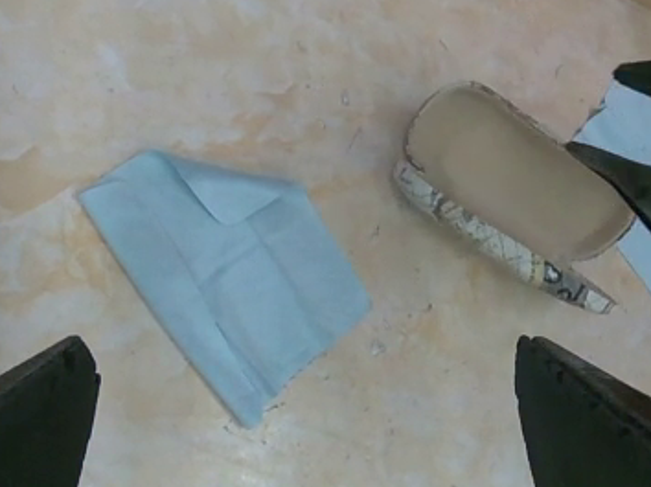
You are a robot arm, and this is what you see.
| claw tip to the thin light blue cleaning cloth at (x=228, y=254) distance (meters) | 0.220 |
